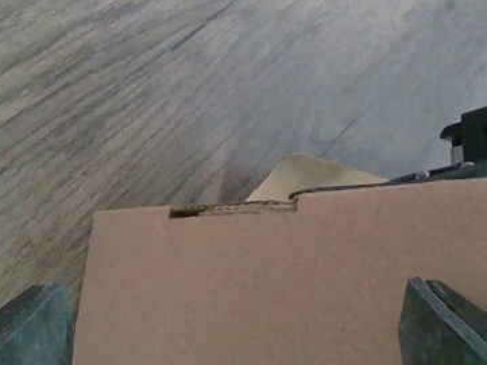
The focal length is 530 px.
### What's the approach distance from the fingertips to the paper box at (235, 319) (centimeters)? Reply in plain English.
The axial distance from the jaws to the paper box at (235, 319) is 3.1 cm.

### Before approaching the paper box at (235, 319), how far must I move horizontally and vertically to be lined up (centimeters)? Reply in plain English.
The lateral and vertical move bringing the gripper in line with the paper box at (235, 319) is 0.0 cm left and 3.3 cm down.

